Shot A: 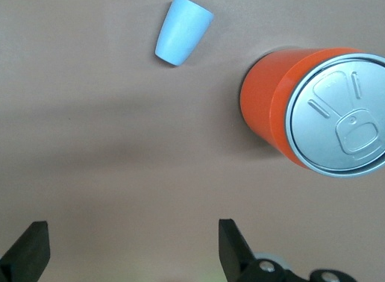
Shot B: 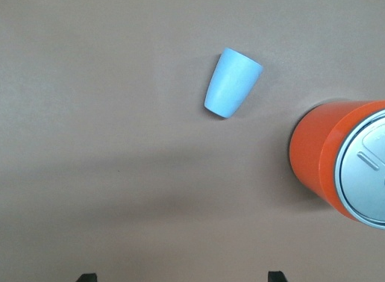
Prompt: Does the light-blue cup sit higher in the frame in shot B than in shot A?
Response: no

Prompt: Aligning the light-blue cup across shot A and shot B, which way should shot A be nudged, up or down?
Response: down

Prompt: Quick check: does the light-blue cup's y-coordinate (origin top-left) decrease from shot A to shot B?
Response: no

